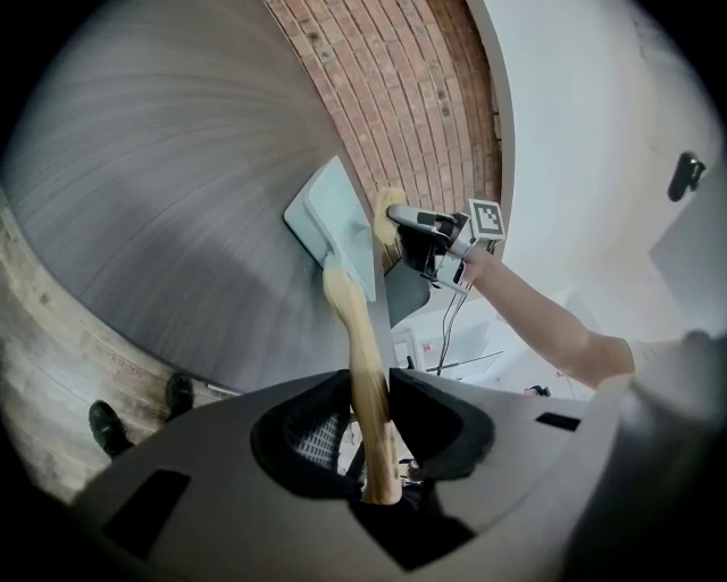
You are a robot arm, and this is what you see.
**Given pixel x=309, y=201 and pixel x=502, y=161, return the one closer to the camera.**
pixel x=309, y=201

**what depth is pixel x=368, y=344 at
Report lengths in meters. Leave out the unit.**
0.10

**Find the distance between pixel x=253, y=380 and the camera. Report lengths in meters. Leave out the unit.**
0.07

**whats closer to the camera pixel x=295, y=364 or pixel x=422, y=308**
pixel x=295, y=364

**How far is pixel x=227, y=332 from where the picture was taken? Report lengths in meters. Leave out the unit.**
0.07

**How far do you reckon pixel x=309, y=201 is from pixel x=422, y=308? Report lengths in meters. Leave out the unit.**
1.31

